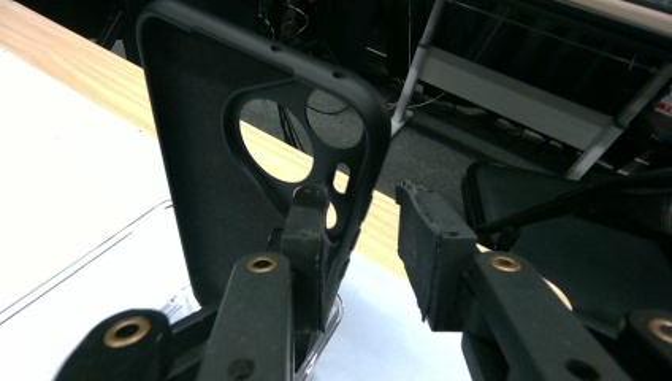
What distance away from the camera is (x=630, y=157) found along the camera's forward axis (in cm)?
151.6

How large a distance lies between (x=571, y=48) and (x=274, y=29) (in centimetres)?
122.0

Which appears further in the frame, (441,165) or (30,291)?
(441,165)

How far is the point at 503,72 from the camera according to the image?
1348mm

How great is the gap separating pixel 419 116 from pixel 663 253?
4.094ft

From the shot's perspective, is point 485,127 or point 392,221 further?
point 485,127

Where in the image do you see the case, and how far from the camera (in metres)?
[206, 181], 0.110 metres

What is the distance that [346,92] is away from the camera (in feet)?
0.277

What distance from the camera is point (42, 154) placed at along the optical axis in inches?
10.53

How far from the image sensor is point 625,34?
0.659 metres

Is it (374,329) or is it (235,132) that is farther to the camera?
(374,329)

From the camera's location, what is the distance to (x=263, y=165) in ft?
1.100

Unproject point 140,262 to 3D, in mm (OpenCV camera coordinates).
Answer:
(-124, 46, 218)

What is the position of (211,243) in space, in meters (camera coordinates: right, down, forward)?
(-0.052, 0.023, 0.145)

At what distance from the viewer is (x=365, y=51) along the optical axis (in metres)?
1.717

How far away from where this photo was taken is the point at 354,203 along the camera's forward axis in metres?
0.084

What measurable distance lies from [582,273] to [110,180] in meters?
0.650

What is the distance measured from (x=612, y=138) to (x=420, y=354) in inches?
55.73
